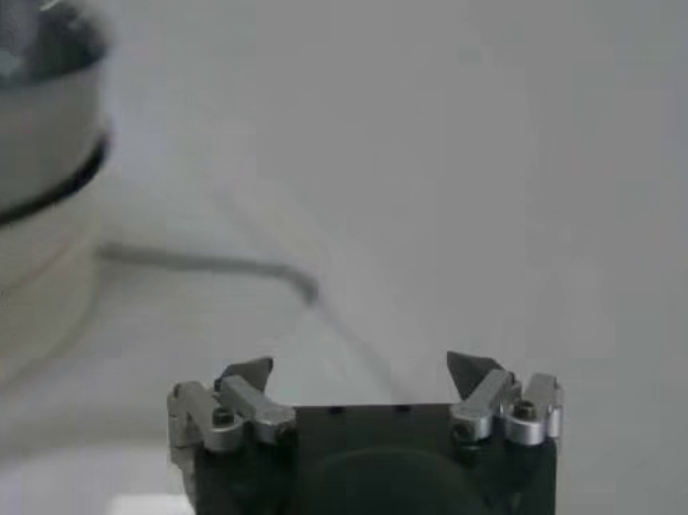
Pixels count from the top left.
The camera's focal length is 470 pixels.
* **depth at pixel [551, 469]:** 0.135 m
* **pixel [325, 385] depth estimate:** 0.414 m
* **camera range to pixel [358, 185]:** 0.465 m
